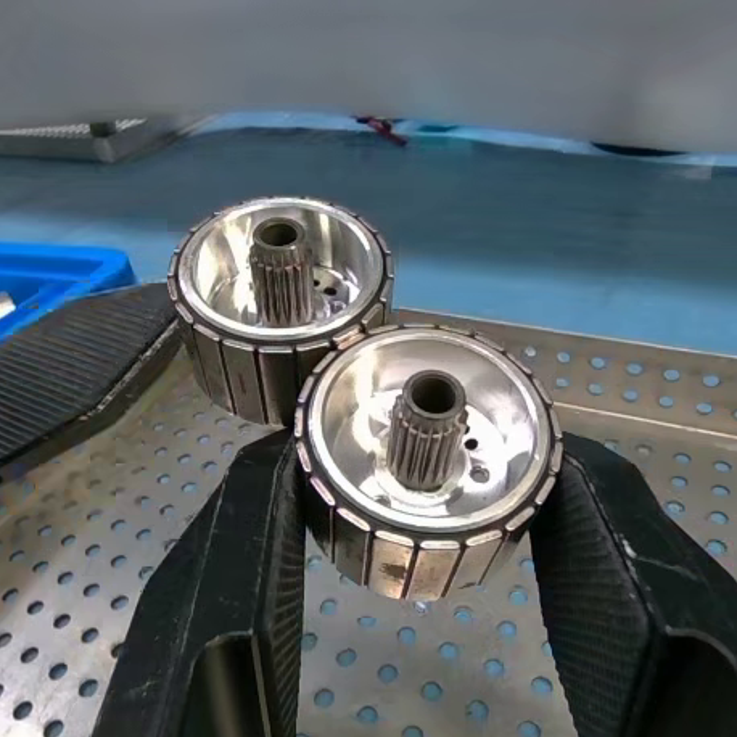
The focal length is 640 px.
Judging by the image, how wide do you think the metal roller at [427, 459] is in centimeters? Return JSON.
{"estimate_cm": 3.4}
